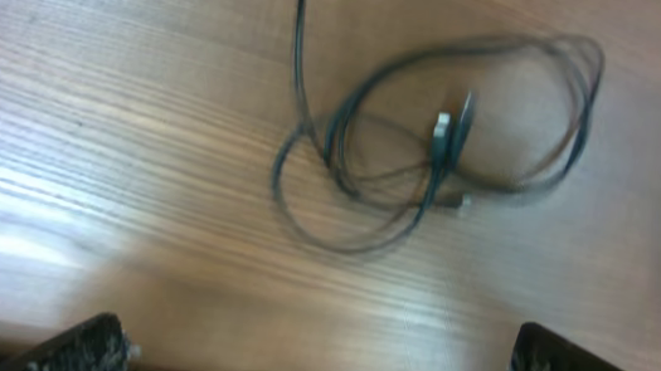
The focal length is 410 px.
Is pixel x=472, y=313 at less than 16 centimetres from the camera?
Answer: no
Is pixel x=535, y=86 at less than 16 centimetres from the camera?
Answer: no
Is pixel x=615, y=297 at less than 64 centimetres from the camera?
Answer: yes
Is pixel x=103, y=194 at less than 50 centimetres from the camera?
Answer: yes
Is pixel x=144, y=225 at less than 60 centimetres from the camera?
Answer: yes
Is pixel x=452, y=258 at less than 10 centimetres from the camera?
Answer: no
